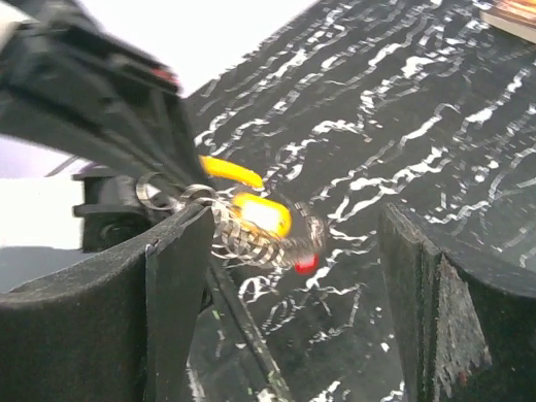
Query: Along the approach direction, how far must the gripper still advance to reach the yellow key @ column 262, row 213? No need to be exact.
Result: The yellow key @ column 262, row 213: 5 centimeters.
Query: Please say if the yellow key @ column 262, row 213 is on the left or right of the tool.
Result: left
